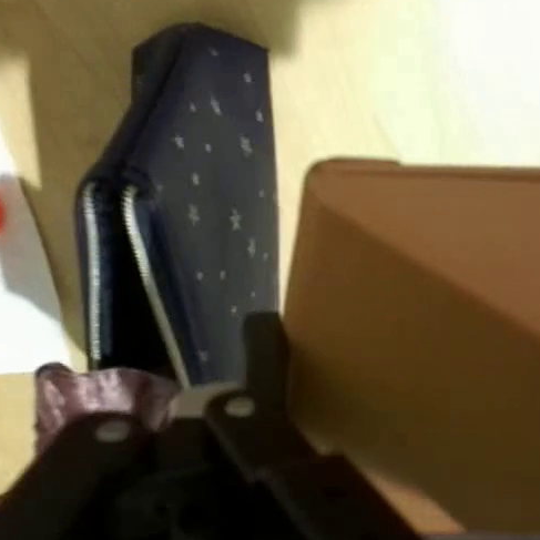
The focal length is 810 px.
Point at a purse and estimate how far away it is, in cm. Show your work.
Location: (217, 167)
Edges: (176, 26), (176, 376)
Apparent size = 376 - 26 = 350 px
Real size ≈ 13.4 cm
Depth = focal length · real size / apparent size = 810 · 13.4 / 350 = 31.0 cm
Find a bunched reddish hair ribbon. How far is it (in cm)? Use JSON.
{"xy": [95, 393], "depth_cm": 26.2}
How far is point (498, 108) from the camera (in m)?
0.346
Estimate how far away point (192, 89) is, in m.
0.292
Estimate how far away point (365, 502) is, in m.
0.093
